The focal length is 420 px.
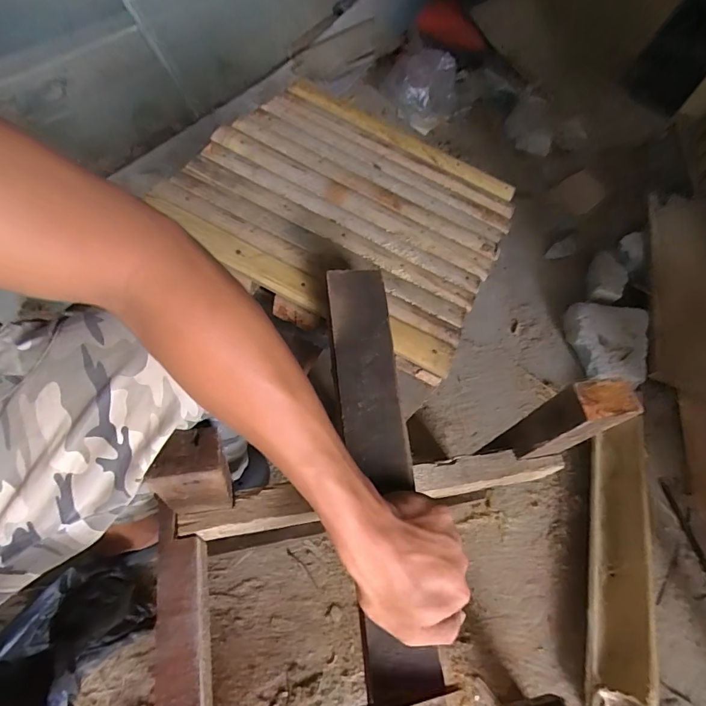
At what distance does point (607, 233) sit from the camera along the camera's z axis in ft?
4.007

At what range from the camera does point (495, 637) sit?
26.44 inches

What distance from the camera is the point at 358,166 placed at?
0.566m

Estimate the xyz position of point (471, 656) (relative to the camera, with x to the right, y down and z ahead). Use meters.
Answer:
(0.183, 0.468, 0.653)

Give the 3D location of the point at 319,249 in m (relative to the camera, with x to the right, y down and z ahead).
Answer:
(-0.039, -0.117, 0.482)

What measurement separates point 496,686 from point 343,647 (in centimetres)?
23.8

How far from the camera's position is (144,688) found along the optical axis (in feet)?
1.885

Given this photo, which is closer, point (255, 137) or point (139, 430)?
point (139, 430)

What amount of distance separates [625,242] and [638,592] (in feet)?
2.956

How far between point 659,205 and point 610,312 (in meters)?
0.505

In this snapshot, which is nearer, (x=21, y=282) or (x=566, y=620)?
(x=21, y=282)

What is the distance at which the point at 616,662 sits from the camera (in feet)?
2.136

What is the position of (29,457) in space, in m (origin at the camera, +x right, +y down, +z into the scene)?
(-0.227, 0.073, 0.298)

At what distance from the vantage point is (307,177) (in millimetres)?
534

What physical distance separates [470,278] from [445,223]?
0.093 m

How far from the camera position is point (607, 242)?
3.937 feet

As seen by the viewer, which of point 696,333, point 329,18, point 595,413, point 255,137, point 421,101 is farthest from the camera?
point 329,18

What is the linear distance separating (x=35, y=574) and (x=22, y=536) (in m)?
0.053

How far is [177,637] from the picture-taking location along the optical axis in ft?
1.254

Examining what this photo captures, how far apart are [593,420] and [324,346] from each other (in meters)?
0.305

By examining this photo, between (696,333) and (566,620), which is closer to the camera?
(566,620)

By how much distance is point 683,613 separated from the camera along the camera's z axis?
0.740 m

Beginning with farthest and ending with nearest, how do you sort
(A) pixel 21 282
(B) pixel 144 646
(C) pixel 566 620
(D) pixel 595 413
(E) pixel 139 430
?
(C) pixel 566 620 > (B) pixel 144 646 > (D) pixel 595 413 > (E) pixel 139 430 > (A) pixel 21 282
